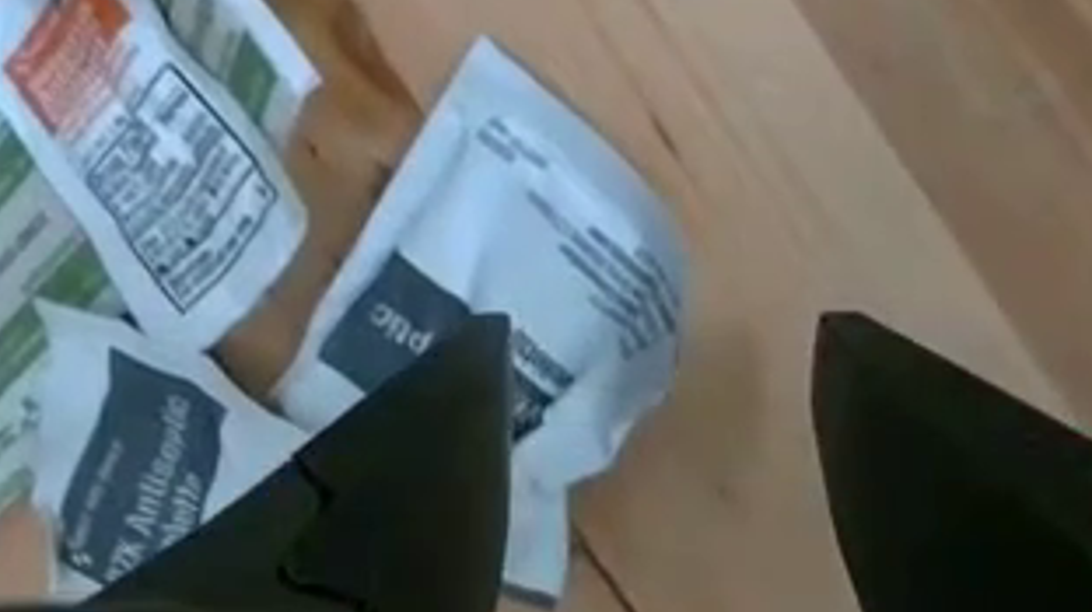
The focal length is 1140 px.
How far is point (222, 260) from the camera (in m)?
0.148
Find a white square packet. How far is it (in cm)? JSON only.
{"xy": [502, 288], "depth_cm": 13.6}
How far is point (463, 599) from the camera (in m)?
0.081
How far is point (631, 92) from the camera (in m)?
0.127
